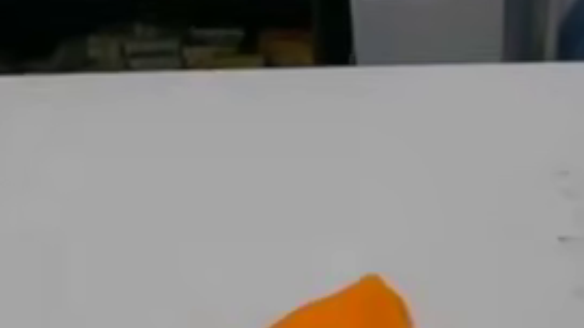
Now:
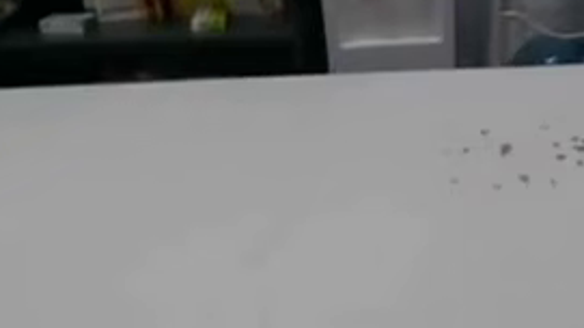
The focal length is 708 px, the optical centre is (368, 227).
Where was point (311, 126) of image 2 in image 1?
[314, 175]
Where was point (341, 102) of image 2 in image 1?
[368, 125]
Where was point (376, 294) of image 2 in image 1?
out of view
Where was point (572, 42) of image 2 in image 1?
out of view
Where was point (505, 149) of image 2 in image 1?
out of view
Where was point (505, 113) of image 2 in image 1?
out of view
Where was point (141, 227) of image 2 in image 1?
out of view
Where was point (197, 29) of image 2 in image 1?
out of view
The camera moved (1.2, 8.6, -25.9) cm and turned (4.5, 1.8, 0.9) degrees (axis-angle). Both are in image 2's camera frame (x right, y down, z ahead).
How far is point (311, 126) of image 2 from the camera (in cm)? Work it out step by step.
Same point in image 1: (314, 175)
Lens distortion: small
Without the rotation = (314, 175) rotated by (-4.5, -1.8, -0.9) degrees = (291, 232)
Parallax in y = 232 − 126 = 106 px
Pixels from centre = 232 − 227 = 5 px
Depth = (focal length × move down − pixels from centre × move ahead) / parallax = (708 × 8.6 − 5 × (-25.9)) / 106 = (6088.8 − (-129.5)) / 106 = 6218.3 / 106 = 58.7 cm
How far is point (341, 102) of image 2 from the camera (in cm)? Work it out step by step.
Same point in image 1: (368, 125)
Lens distortion: small
Without the rotation = (368, 125) rotated by (-4.5, -1.8, -0.9) degrees = (345, 181)
Parallax in y = 181 − 102 = 79 px
Pixels from centre = 181 − 227 = -46 px
Depth = (focal length × move down − pixels from centre × move ahead) / parallax = (708 × 8.6 − (-46) × (-25.9)) / 79 = (6088.8 − 1191.4) / 79 = 4897.4 / 79 = 62.0 cm
